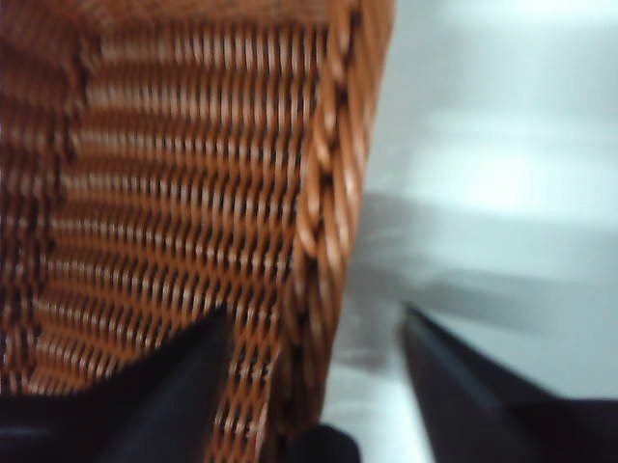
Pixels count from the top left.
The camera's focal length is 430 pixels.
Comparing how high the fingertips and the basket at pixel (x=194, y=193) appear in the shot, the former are lower.
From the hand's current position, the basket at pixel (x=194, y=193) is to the left.
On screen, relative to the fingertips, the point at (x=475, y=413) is lower.
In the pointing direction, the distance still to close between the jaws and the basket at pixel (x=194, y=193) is 8.1 cm.
